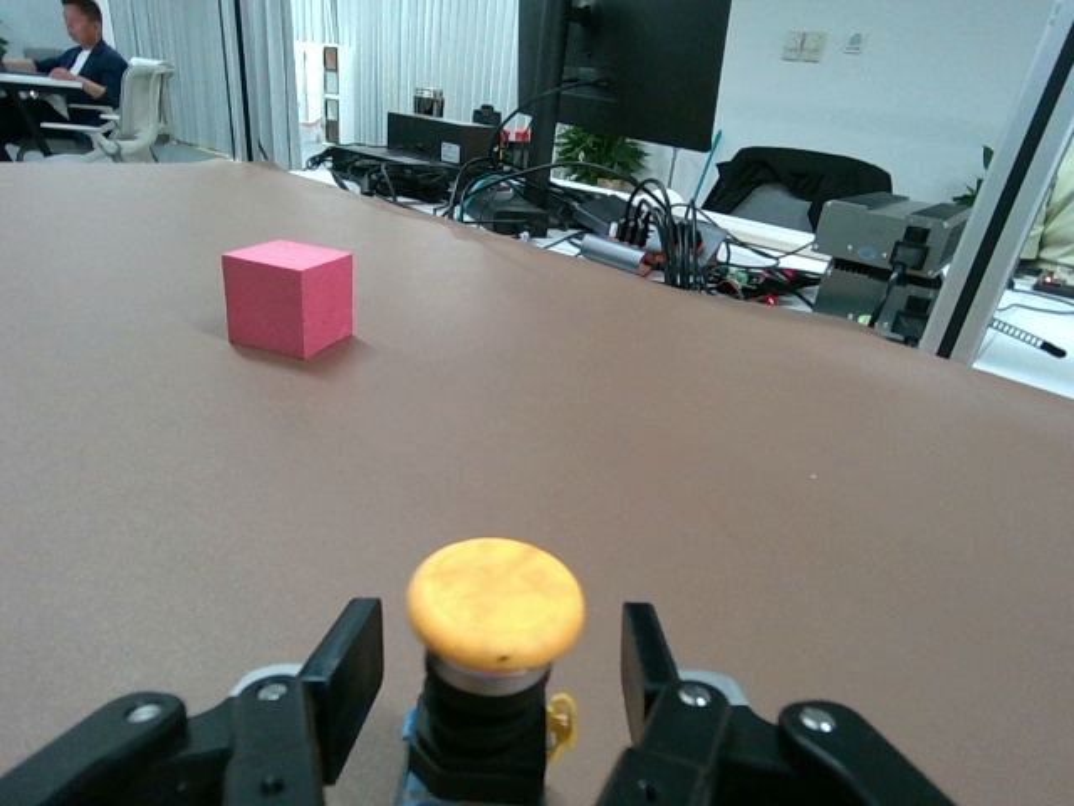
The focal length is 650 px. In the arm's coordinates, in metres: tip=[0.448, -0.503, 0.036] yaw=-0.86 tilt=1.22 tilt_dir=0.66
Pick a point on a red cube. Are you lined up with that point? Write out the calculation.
Red cube: at (289, 293)
Spot straight below the gripper: (501, 656)
Gap right in the image ≈ -0.145 m
Gap up in the image ≈ 0.274 m
Image right, in the arm's axes = (cos(yaw), sin(yaw)) = (cos(-0.86), sin(-0.86)) = (0.652, -0.758)
Image up, in the arm's axes = (-sin(yaw), cos(yaw)) = (0.758, 0.652)
Move = gap right × image right + gap up × image up = -0.145 × (0.652, -0.758) + 0.274 × (0.758, 0.652) = (0.113, 0.289) m
New position = tip + move = (0.448, -0.503) + (0.113, 0.289) = (0.561, -0.214) m
Length of the move = √(0.113² + 0.289²) = 0.310 m
Lined up (within 0.02 m)? 0.310 ≥ 0.02, so no
